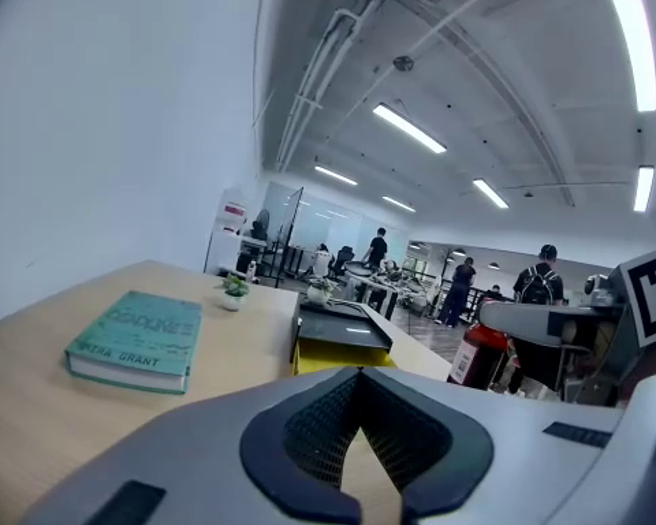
Give the depth of point column 533, row 224 relative to the camera.

about 334 cm

What distance separates point column 533, row 224 from point column 347, row 167?

about 506 cm

Find the distance between point column 463, row 197 and point column 453, row 343.

about 390 cm

Point column 398, row 159 or point column 543, row 164, which one's closer?

point column 543, row 164

I need to know which of point column 347, row 167 and point column 463, row 197 is farther from the camera.

point column 347, row 167

From point column 543, row 164, how far is point column 316, row 159?

about 517 cm

How much distance separates the camera from point column 316, row 159?

about 516 cm

Point column 453, row 343 is how far from the camera?

about 295 cm

